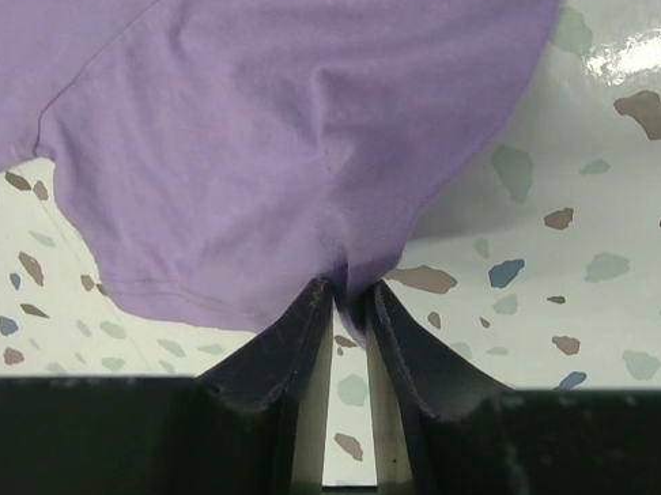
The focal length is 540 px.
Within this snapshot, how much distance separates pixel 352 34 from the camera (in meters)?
0.169

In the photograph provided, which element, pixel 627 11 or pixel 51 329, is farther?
pixel 51 329

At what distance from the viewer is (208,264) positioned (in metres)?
0.232

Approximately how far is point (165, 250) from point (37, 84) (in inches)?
3.37

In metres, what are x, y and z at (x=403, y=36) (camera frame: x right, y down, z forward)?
(0.023, -0.066, 0.164)

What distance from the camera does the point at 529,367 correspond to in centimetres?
21.7

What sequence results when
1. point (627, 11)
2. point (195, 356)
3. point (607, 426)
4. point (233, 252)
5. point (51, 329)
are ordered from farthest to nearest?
1. point (51, 329)
2. point (195, 356)
3. point (233, 252)
4. point (627, 11)
5. point (607, 426)

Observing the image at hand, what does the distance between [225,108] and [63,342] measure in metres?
0.191

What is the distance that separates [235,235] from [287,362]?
137 millimetres

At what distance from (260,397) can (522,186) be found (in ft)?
0.448

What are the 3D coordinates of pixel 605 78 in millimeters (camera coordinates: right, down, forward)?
(82, -50, 153)

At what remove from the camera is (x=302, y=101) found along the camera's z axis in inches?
7.25

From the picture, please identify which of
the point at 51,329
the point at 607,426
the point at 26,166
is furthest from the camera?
the point at 51,329

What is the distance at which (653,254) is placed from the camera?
17.7cm

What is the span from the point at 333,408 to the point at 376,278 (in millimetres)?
121

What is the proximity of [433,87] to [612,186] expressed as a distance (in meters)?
0.067

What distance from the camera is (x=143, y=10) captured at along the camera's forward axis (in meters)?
0.189

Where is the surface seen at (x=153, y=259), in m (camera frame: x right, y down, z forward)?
(-0.081, 0.005, 0.247)

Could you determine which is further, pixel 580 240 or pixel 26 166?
pixel 26 166

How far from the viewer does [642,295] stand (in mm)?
185

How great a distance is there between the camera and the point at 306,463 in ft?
0.263

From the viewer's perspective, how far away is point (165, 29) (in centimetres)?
18.9
